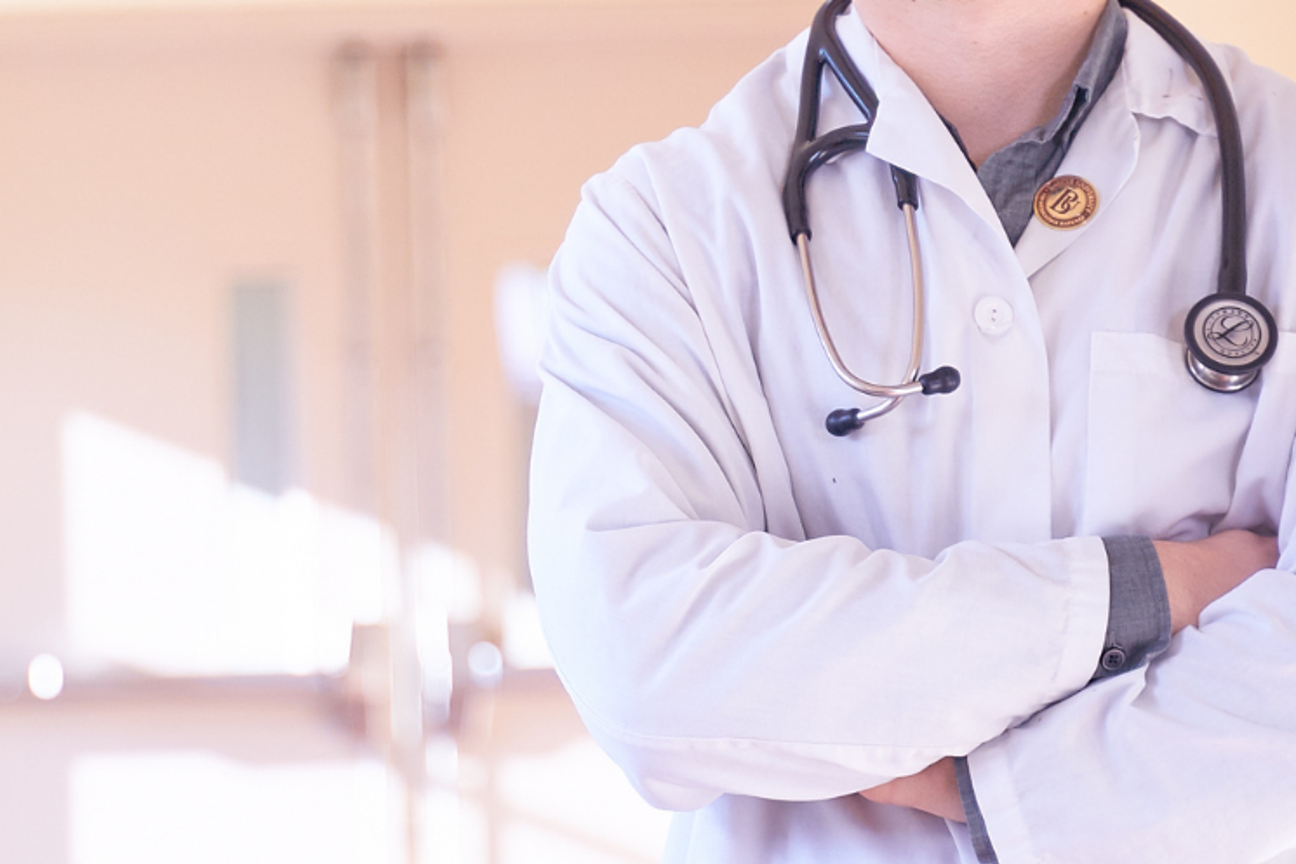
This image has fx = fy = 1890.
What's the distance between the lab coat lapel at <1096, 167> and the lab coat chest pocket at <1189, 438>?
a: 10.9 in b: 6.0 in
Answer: b
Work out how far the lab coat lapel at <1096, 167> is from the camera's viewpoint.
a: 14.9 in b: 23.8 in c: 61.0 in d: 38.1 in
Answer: d
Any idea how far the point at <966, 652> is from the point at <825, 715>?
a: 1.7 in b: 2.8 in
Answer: b
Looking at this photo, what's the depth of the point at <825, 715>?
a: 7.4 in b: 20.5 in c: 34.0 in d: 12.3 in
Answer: c
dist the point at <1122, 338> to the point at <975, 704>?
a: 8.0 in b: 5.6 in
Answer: a
